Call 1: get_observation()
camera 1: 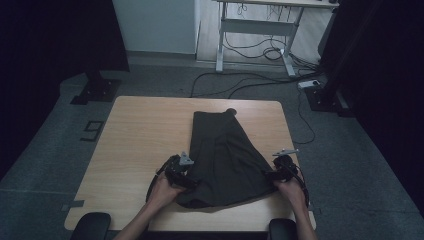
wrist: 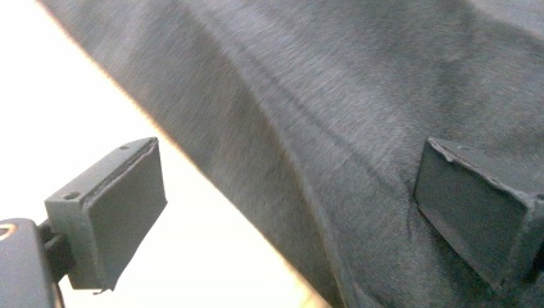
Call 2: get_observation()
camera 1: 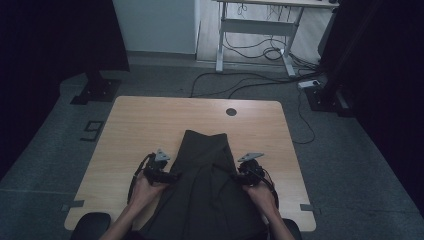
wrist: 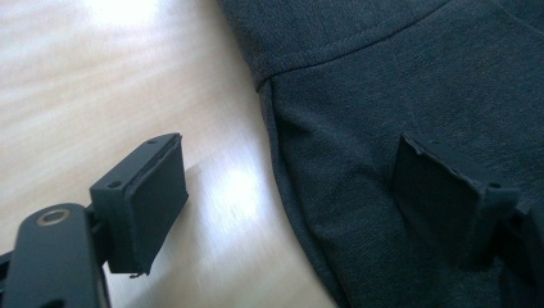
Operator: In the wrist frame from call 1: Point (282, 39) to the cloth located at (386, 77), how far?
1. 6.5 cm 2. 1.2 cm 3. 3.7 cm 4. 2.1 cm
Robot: 1
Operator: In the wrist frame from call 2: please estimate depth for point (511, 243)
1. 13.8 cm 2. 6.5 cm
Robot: 2
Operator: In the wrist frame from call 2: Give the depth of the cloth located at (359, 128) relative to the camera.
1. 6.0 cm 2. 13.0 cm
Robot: 2
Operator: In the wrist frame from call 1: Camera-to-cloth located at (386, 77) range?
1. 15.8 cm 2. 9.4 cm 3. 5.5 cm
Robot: 1
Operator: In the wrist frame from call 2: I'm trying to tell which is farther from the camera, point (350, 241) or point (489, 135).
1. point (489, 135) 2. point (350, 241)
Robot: 1
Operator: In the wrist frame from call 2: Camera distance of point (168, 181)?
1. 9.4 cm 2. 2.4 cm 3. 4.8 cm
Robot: 1
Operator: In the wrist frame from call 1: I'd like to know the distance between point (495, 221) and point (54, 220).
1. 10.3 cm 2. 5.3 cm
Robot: 1
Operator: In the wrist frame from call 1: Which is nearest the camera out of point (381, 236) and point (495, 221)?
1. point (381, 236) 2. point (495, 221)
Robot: 2
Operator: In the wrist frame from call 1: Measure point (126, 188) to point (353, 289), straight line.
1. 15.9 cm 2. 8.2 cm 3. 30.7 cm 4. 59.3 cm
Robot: 2
